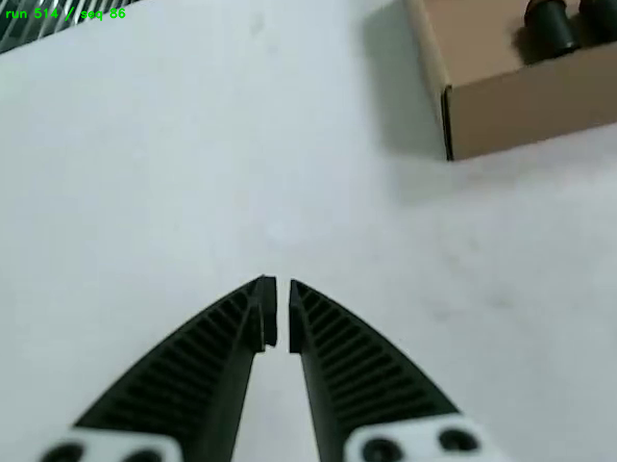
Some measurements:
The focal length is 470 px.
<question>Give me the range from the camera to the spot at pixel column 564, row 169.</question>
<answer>In this image, the depth of the spot at pixel column 564, row 169 is roughly 21.9 centimeters.</answer>
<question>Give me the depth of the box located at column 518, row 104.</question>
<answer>The distance from the camera to the box located at column 518, row 104 comes out to 20.8 centimeters.</answer>
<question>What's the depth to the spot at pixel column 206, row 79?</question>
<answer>The camera is separated from the spot at pixel column 206, row 79 by 32.9 centimeters.</answer>
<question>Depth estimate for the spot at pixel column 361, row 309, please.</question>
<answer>Seen from the camera, the spot at pixel column 361, row 309 lies at a depth of 21.5 centimeters.</answer>
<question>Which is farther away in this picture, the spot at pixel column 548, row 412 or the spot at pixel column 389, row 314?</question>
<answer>Between the spot at pixel column 548, row 412 and the spot at pixel column 389, row 314, the more distant from the lens is the spot at pixel column 389, row 314.</answer>
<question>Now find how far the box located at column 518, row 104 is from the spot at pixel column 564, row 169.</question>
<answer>In the real scene, the spot at pixel column 564, row 169 and the box located at column 518, row 104 are separated by 3.9 centimeters, point to point.</answer>
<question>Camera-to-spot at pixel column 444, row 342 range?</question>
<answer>The depth at the spot at pixel column 444, row 342 is 19.7 centimeters.</answer>
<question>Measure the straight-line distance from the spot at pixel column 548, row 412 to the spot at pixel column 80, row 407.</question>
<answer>distance from the spot at pixel column 548, row 412 to the spot at pixel column 80, row 407 is roughly 21.1 centimeters</answer>
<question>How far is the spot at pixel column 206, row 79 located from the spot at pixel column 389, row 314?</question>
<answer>The direct distance between the spot at pixel column 206, row 79 and the spot at pixel column 389, row 314 works out to 21.6 centimeters.</answer>
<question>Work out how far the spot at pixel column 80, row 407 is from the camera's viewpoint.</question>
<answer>The distance from the camera to the spot at pixel column 80, row 407 is 23.6 centimeters.</answer>
